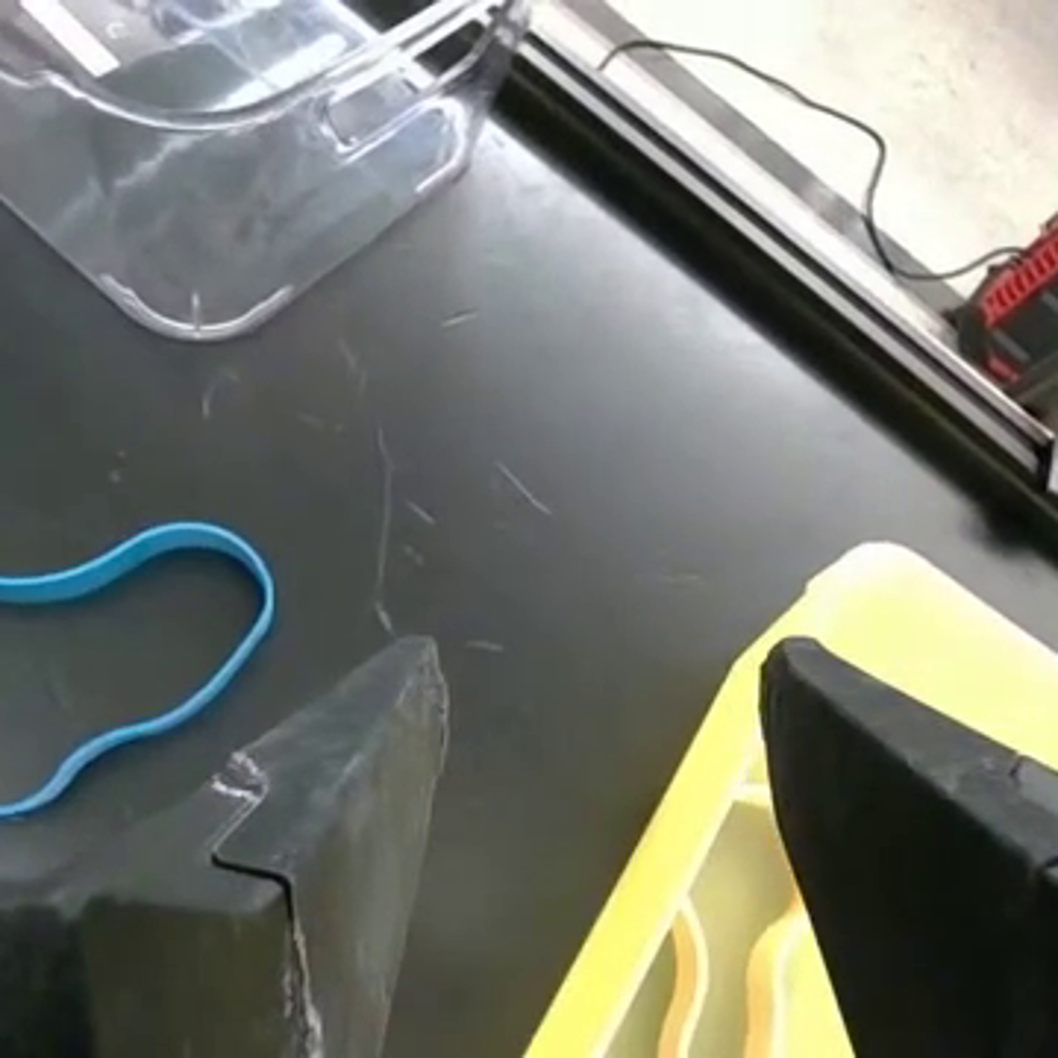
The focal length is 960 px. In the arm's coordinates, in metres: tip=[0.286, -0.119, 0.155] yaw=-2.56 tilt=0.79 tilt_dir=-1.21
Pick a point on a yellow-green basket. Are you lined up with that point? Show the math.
Yellow-green basket: at (930, 662)
Where the gripper would land if lowered straight down: (434, 836)
Gap right in the picture: about 0.130 m
Gap up in the picture: about 0.044 m
Picture right, in the arm's axes = (cos(yaw), sin(yaw)) = (cos(-2.56), sin(-2.56)) = (-0.836, -0.549)
Picture up, in the arm's axes = (-sin(yaw), cos(yaw)) = (0.549, -0.836)
Move = gap right * picture right + gap up * picture up = 0.130 * (-0.836, -0.549) + 0.044 * (0.549, -0.836) = (-0.085, -0.108) m
Target = tip + move = (0.286, -0.119) + (-0.085, -0.108) = (0.201, -0.227) m
Distance to move = sqrt((-0.085)^2 + (-0.108)^2) = 0.137 m
Lined up (within 0.02 m)? 0.137 >= 0.02, so no
